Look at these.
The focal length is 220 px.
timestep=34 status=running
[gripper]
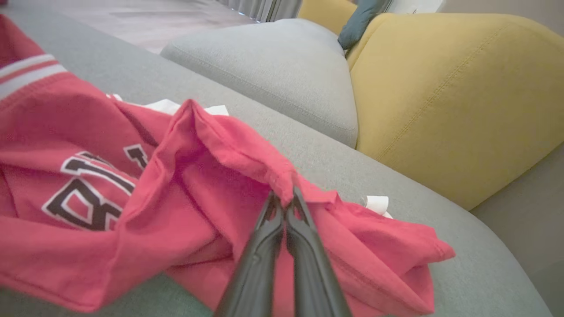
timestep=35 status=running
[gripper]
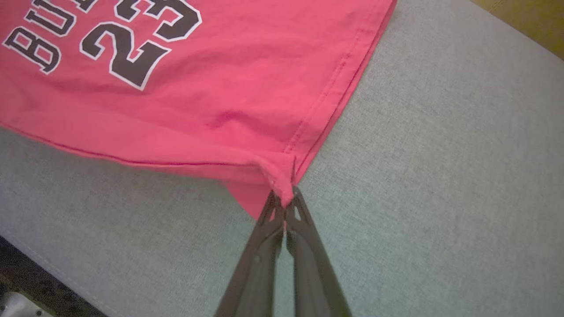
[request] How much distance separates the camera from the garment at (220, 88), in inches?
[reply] 6.9 inches.
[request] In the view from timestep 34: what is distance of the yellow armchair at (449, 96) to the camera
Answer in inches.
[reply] 15.7 inches.
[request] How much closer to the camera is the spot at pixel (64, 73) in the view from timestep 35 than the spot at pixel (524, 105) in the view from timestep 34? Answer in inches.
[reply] 7.7 inches.
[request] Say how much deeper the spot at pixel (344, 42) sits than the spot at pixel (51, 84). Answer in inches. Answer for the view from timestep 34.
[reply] 57.8 inches.
